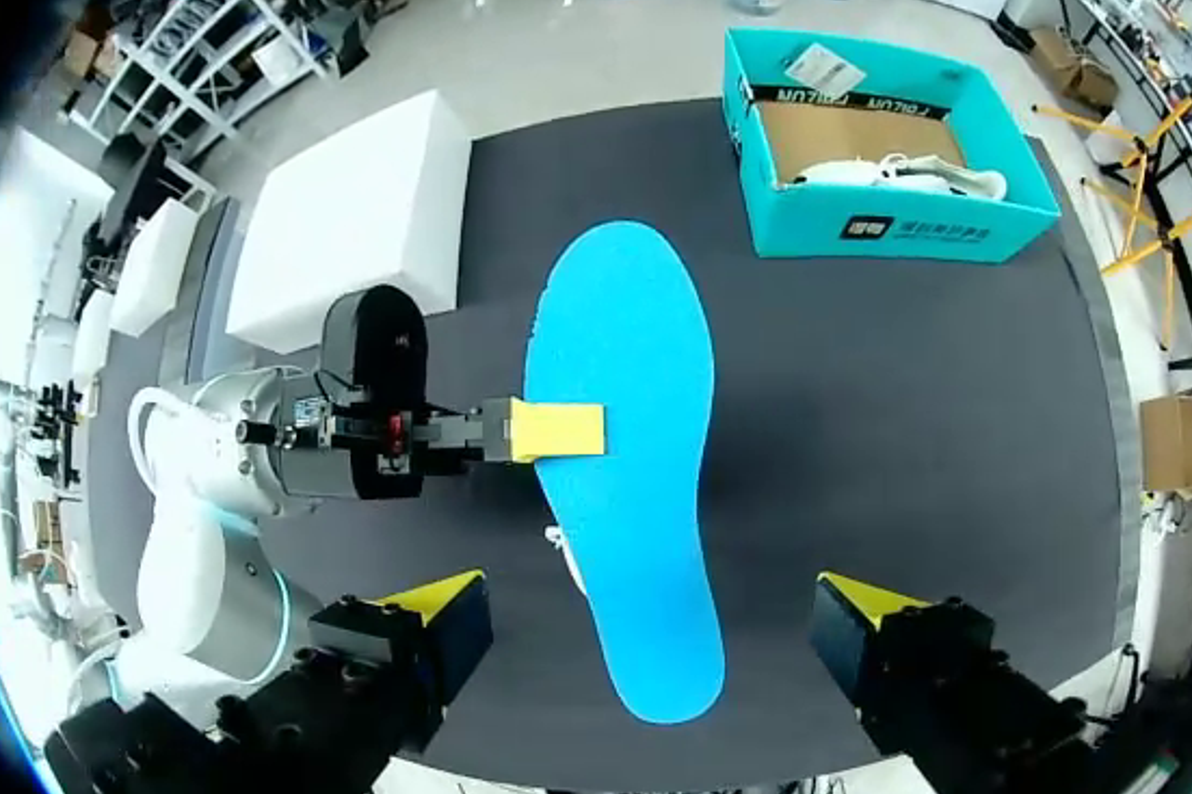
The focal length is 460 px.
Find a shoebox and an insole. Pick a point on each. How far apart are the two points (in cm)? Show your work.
Shoebox: at (810, 98), depth ≈ 54.3 cm
Insole: at (624, 342), depth ≈ 20.6 cm
Offset in the image plane ≈ 51.9 cm
Depth offset = 54.3 − 20.6 = 33.7 cm
Total distance = √(offset in the image plane² + depth offset²) = √(51.9² + 33.7²) = 61.9 cm
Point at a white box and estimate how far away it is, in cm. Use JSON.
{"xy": [358, 213], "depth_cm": 44.1}
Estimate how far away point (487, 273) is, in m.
0.565
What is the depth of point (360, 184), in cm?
44.8
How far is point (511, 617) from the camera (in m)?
0.501
